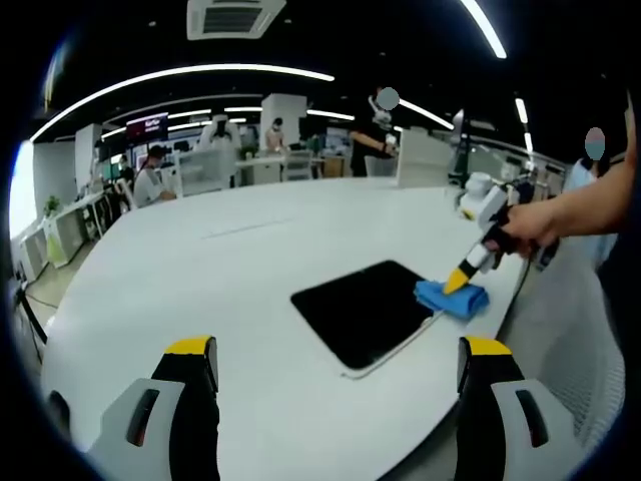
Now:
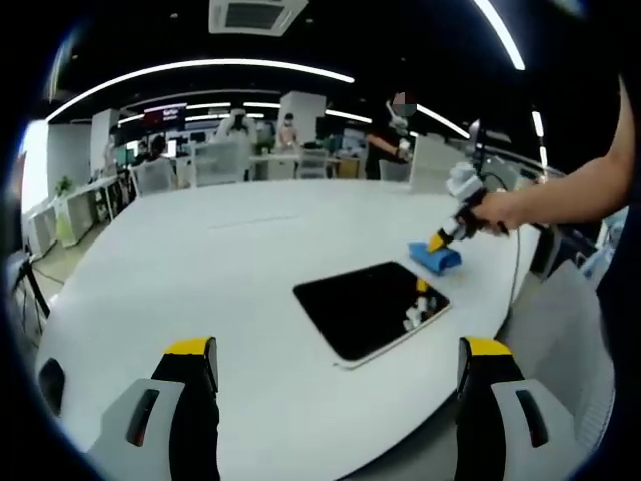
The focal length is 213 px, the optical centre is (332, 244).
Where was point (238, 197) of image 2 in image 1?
[226, 204]
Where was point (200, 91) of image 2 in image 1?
[181, 99]
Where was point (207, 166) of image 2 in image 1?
[192, 175]
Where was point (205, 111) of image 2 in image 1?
[187, 119]
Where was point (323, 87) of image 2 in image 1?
[303, 87]
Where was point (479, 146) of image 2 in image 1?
[464, 136]
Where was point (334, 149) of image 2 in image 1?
[318, 149]
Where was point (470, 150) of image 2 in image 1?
[455, 141]
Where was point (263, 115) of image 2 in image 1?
[245, 119]
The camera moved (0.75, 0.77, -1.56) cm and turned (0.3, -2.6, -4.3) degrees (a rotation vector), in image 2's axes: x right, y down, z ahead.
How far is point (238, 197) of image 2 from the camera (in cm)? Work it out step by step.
Same point in image 1: (226, 204)
Lens distortion: too large to triangulate
Depth: about 81.0 cm
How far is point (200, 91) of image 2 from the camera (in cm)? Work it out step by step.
Same point in image 1: (181, 99)
Lens distortion: too large to triangulate
Depth: about 314.0 cm
